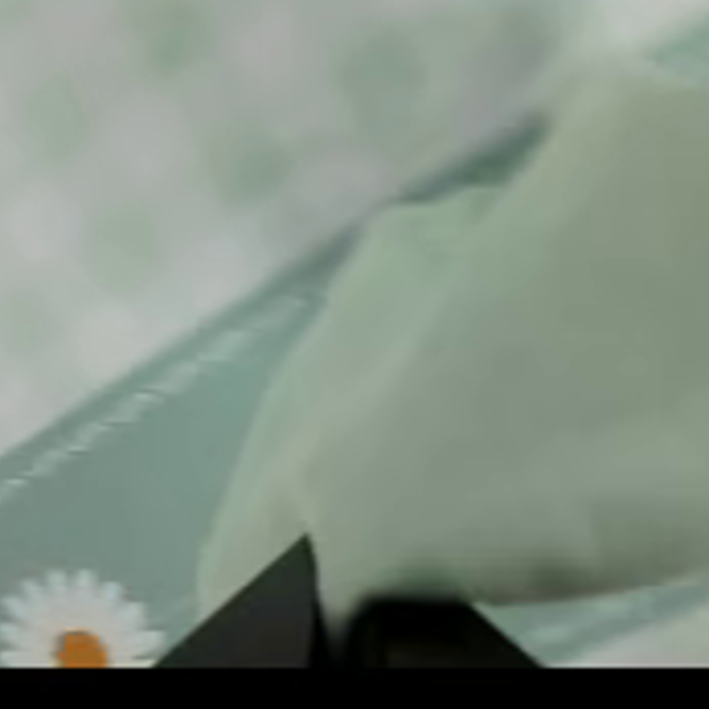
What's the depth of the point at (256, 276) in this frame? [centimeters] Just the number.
51.3
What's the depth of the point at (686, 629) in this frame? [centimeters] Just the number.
49.7
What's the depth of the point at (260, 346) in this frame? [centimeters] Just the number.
51.9
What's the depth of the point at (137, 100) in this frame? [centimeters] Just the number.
51.4
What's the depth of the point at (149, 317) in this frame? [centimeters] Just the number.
53.4
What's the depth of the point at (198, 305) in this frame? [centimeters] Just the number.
52.5
